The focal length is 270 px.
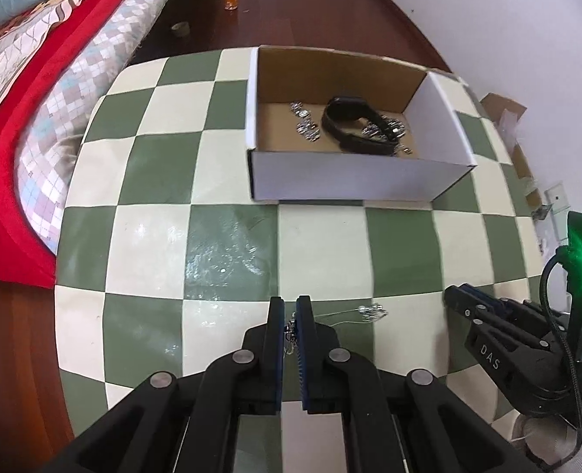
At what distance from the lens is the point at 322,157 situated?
16.3 centimetres

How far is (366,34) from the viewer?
1044mm

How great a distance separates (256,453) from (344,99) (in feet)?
1.03

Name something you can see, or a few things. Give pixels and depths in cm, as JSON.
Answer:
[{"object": "black watch", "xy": [357, 124], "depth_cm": 25.5}, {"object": "white cardboard box", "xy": [355, 178], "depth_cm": 19.1}, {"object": "green-and-cream checked table", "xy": [234, 243], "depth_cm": 20.8}]

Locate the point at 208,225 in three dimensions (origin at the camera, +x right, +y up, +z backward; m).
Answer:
(-0.067, 0.009, -0.210)

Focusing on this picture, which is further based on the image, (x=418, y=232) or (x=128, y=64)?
(x=128, y=64)

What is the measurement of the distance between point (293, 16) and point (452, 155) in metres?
1.37

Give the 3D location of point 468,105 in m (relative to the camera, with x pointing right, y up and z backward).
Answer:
(0.271, 0.198, -0.302)

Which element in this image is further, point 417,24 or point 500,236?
point 417,24

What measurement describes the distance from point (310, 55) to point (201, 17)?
4.463ft

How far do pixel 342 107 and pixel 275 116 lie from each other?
6.8cm

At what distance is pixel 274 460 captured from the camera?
156 mm

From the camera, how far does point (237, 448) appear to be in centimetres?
15.7

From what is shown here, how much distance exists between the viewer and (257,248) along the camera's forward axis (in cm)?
20.8

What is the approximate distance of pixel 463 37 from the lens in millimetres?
752

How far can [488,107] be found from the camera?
58.4cm

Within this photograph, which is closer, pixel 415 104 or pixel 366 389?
pixel 366 389

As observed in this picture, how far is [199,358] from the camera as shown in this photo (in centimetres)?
17.8
